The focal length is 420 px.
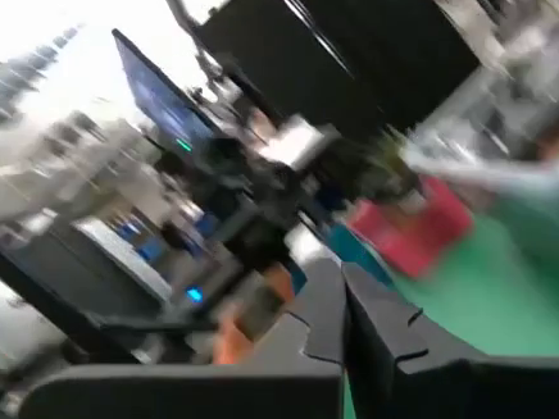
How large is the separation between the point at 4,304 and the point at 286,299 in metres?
4.10

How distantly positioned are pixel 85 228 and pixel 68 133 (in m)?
1.02

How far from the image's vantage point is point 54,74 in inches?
153.06

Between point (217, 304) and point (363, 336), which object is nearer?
point (363, 336)

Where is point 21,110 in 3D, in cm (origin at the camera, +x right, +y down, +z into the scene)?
(-238.2, -91.2, 392.6)

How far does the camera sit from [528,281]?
0.39 m

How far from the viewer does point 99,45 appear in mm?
3923

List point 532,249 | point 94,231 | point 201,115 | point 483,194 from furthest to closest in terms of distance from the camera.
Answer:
point 94,231, point 201,115, point 532,249, point 483,194

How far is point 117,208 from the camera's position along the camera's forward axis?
15.275ft

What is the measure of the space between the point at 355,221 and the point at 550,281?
0.36 m

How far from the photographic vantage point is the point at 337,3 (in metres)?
2.32

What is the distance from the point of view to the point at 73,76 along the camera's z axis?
3990 mm

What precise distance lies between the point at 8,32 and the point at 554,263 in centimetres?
411.5

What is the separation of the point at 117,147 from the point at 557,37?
4.60 meters

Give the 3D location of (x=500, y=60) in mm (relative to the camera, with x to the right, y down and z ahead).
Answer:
(206, -139, 375)

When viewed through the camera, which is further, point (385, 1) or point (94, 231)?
point (94, 231)

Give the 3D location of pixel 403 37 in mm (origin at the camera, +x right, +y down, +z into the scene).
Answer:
(701, -972, 2309)

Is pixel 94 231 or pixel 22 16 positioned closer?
pixel 22 16

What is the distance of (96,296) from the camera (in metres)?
4.05

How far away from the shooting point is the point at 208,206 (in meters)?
0.63

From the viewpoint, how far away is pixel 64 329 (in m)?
0.76

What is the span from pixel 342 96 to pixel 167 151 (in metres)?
1.99

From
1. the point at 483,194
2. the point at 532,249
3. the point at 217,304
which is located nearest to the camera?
the point at 483,194
